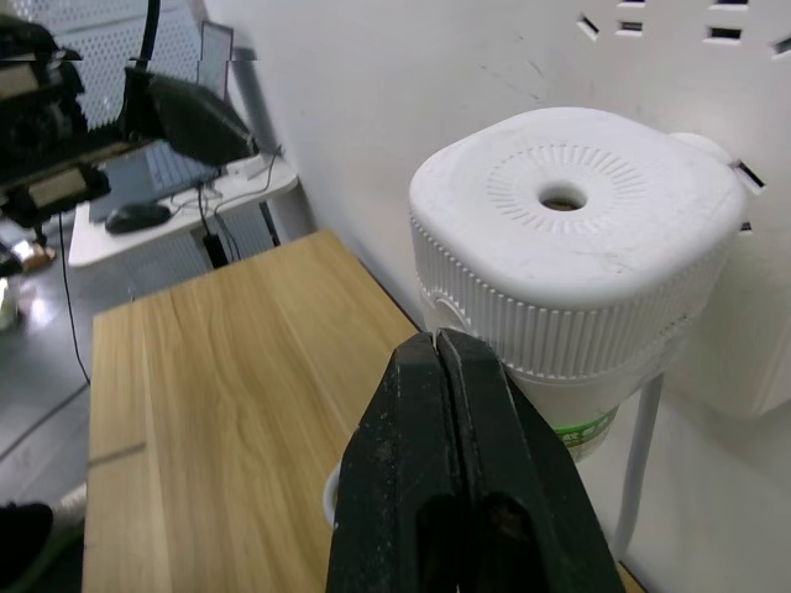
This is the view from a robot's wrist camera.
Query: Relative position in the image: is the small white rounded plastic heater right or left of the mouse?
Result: Right.
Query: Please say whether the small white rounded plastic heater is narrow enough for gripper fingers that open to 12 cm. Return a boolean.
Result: True
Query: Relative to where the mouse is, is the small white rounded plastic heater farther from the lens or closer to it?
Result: Closer.
